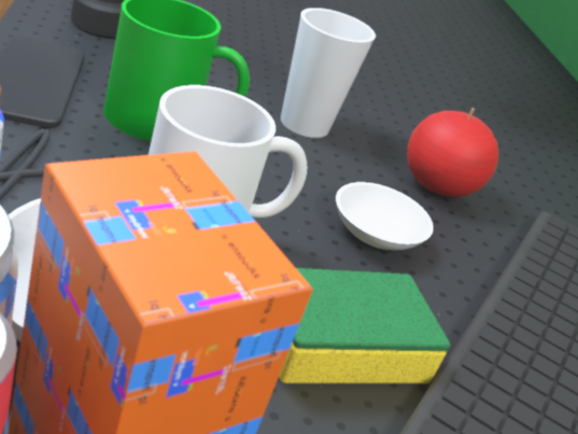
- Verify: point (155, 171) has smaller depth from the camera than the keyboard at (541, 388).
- yes
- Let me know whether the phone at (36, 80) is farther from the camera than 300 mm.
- yes
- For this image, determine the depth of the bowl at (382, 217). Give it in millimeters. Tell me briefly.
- Close to 654 mm.
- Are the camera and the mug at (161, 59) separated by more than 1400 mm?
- no
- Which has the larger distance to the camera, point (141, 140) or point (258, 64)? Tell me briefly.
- Point (258, 64) is farther.
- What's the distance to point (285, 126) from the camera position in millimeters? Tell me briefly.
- Looks like 750 mm.
